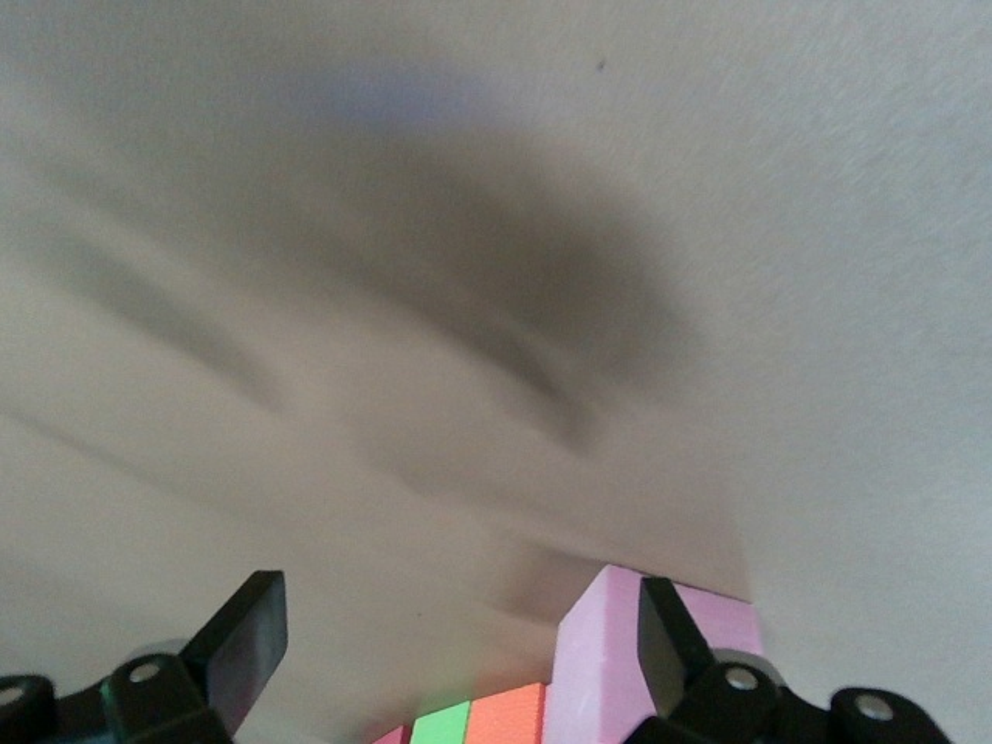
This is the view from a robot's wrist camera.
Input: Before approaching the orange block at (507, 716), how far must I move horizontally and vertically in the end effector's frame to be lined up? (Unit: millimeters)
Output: 14 millimeters to the right, 127 millimeters down.
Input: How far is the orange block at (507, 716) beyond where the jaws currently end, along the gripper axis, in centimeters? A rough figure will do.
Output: About 14 centimeters.
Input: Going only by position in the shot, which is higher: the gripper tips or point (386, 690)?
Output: The gripper tips.
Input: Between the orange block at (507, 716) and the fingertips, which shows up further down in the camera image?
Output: The orange block at (507, 716).
